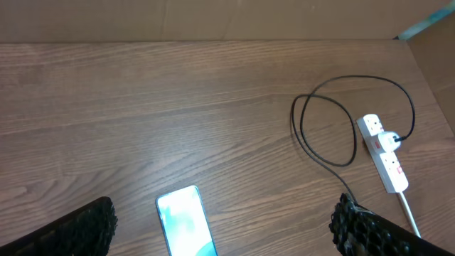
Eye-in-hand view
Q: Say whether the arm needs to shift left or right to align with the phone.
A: left
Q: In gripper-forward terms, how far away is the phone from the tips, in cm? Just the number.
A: 23.7
